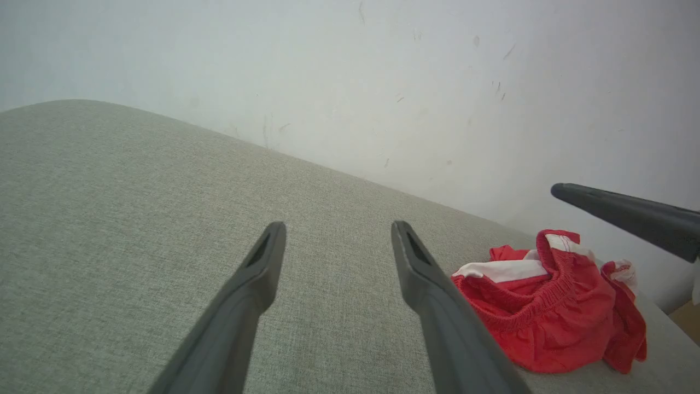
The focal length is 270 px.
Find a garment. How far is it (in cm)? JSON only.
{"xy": [558, 312], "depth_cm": 21.9}
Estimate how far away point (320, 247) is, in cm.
25.0
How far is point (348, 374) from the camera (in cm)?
17.0
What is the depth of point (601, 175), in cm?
57.1
